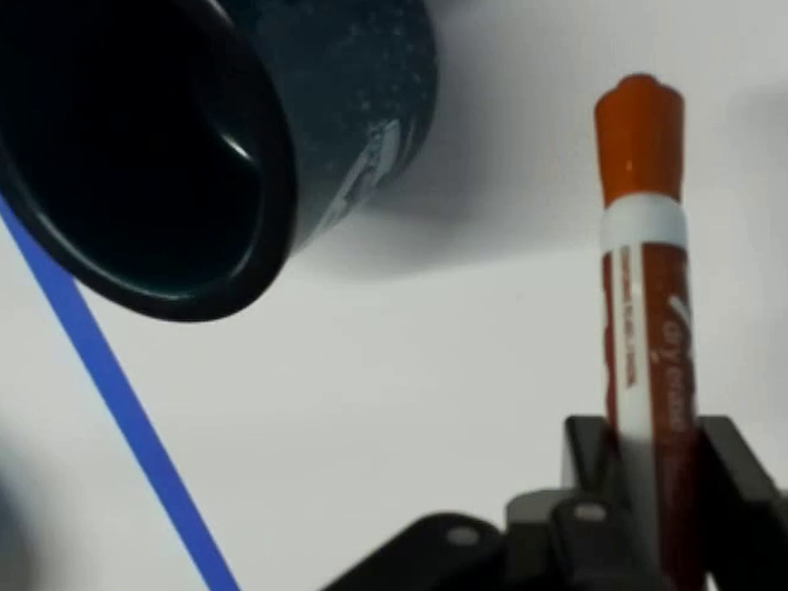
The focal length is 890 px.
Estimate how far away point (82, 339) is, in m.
0.420
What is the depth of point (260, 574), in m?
0.461
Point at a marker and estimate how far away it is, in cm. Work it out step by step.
Pixel: (652, 407)
Opposite edges: (607, 365), (693, 360)
Size in pixels = √((693 − 607)² + (365 − 360)²) = 86 px
Physical size ≈ 1.7 cm
Depth = focal length × physical size / size in pixels = 890 × 1.7 / 86 = 17.6 cm
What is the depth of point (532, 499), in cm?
14.5
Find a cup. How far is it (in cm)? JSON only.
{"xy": [184, 97], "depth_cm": 29.5}
